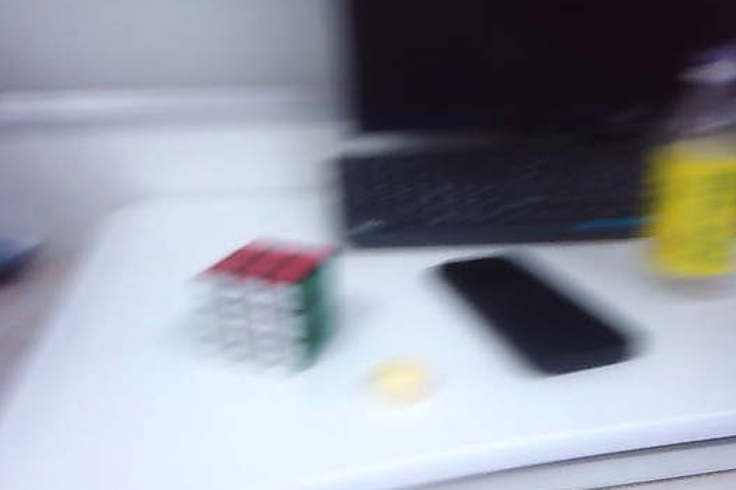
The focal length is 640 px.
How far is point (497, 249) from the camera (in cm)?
55.5
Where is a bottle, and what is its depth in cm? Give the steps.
Position in the image: (711, 169)
Edges: (712, 49), (712, 278)
Span in pixels = 278 − 49 = 229 px
True span ≈ 15.1 cm
Distance from the camera = focal length × true span / span in pixels = 640 × 15.1 / 229 = 42.2 cm
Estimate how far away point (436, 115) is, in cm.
60.5
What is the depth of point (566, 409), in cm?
35.3
